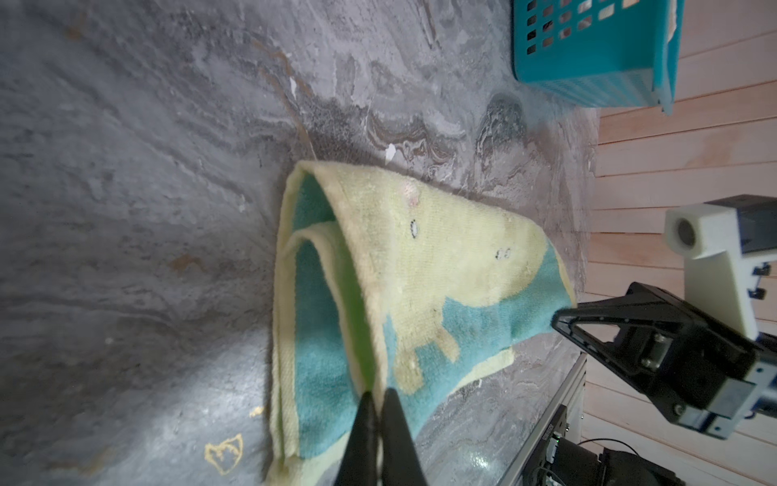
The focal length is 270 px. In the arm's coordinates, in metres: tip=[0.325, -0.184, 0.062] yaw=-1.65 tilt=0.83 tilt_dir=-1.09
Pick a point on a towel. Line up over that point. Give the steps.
Towel: at (419, 277)
Going straight down, the gripper lands at: (311, 362)
Error right in the picture: about 0.062 m
Error up in the picture: about 0.032 m
Picture right, in the arm's axes = (cos(yaw), sin(yaw)) = (cos(-1.65), sin(-1.65)) = (-0.079, -0.997)
Picture up, in the arm's axes = (-sin(yaw), cos(yaw)) = (0.997, -0.079)
Move = error right * picture right + error up * picture up = 0.062 * (-0.079, -0.997) + 0.032 * (0.997, -0.079) = (0.027, -0.064) m
Goal = tip + move = (0.325, -0.184) + (0.027, -0.064) = (0.352, -0.248) m
Length of the move = sqrt(0.027^2 + (-0.064)^2) = 0.069 m
Already lined up (within 0.02 m)? 0.069 >= 0.02, so no
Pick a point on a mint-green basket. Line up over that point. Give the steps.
Mint-green basket: at (592, 49)
Going straight down, the gripper lands at: (311, 362)
Error right in the picture: about 0.199 m
Error up in the picture: about 0.184 m
Picture right, in the arm's axes = (cos(yaw), sin(yaw)) = (cos(-1.65), sin(-1.65)) = (-0.079, -0.997)
Picture up, in the arm's axes = (-sin(yaw), cos(yaw)) = (0.997, -0.079)
Move = error right * picture right + error up * picture up = 0.199 * (-0.079, -0.997) + 0.184 * (0.997, -0.079) = (0.168, -0.213) m
Goal = tip + move = (0.325, -0.184) + (0.168, -0.213) = (0.493, -0.397) m
Length of the move = sqrt(0.168^2 + (-0.213)^2) = 0.271 m
Already lined up (within 0.02 m)? 0.271 >= 0.02, so no
